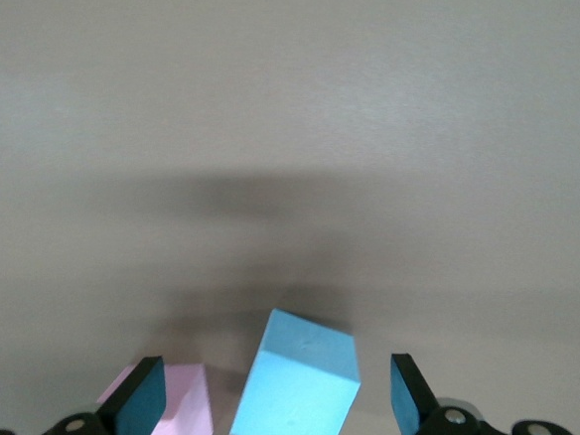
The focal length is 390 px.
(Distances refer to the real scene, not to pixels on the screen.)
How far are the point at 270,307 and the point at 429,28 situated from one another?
0.21 m

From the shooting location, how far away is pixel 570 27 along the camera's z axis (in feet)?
0.72

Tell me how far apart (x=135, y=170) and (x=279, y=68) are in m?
0.12

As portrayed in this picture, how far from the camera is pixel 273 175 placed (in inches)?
9.96

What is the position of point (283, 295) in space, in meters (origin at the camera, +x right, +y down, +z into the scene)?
(-0.004, 0.054, 0.268)

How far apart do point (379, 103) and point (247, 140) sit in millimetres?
87

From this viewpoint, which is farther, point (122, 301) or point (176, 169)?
point (122, 301)

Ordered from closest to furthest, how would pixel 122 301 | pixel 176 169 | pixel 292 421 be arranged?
pixel 292 421
pixel 176 169
pixel 122 301

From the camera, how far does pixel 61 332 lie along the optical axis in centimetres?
28.8

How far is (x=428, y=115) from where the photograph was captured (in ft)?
0.78

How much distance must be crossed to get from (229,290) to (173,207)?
0.227 ft

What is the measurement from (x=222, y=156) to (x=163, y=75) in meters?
0.06

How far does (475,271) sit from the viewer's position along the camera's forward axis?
0.825ft

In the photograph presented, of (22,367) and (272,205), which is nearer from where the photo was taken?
(272,205)

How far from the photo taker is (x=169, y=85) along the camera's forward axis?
0.816 ft

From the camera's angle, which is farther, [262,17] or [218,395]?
[218,395]

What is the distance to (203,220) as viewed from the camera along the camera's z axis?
263mm

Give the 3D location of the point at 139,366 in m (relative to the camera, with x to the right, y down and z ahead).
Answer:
(-0.054, 0.054, 0.139)

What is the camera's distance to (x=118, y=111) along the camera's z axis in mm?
255

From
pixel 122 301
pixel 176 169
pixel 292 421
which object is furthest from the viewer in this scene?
pixel 122 301

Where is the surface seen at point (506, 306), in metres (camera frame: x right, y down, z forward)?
(0.147, 0.060, 0.254)

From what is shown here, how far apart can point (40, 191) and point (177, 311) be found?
126mm

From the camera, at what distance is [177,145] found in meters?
0.26
